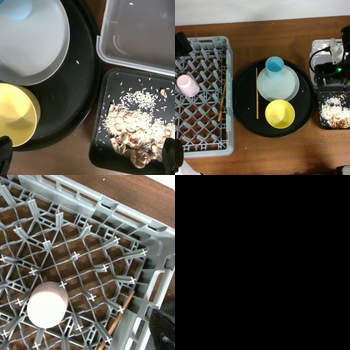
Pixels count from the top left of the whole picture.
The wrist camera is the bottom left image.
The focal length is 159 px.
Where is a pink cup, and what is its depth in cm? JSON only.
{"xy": [47, 304], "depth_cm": 23.8}
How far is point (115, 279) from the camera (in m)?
0.339
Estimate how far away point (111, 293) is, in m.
0.351
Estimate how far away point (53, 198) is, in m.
0.329
